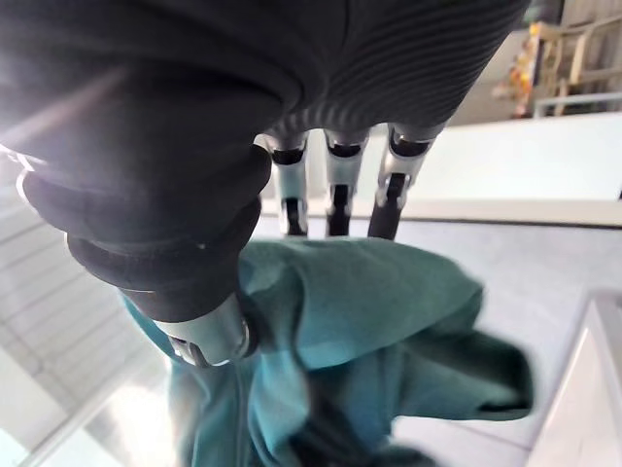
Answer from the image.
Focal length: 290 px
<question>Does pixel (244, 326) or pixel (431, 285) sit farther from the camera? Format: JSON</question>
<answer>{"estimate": "pixel (431, 285)"}</answer>
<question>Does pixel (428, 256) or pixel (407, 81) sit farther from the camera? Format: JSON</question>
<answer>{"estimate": "pixel (428, 256)"}</answer>
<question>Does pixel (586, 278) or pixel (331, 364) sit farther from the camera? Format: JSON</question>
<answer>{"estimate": "pixel (586, 278)"}</answer>
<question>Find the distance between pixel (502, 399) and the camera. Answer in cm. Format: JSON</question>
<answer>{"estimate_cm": 10.3}</answer>
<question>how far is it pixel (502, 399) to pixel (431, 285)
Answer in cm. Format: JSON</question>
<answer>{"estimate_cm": 4.7}</answer>
